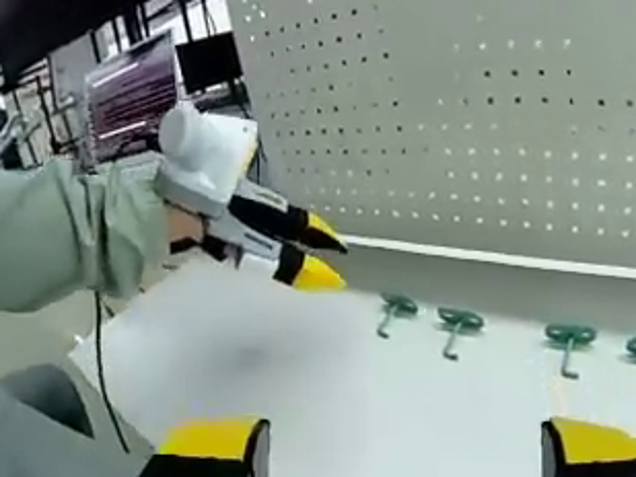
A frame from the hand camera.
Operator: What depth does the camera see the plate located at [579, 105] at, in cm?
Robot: 30.4
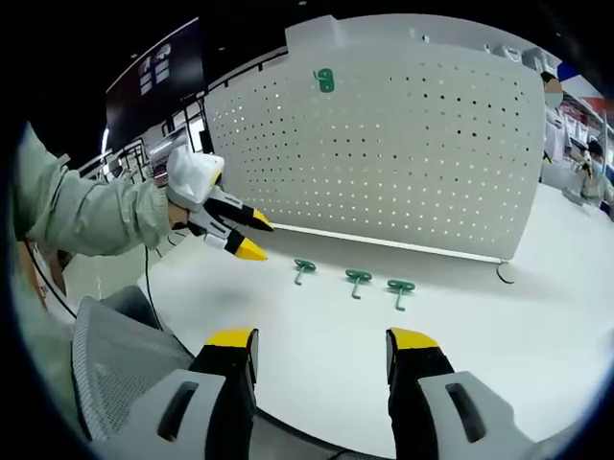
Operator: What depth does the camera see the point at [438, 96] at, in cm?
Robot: 20.1
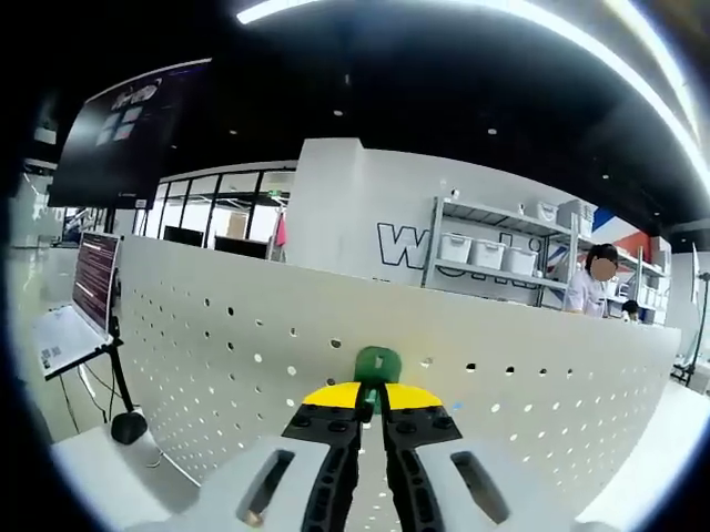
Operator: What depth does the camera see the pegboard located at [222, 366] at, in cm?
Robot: 13.8
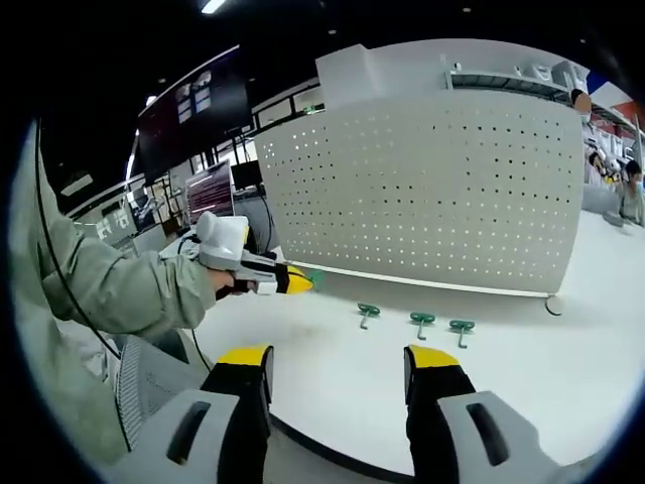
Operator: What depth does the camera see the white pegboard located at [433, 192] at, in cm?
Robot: 32.7
